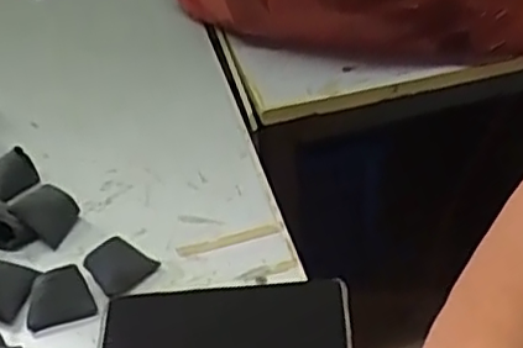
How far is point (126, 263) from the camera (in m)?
0.514
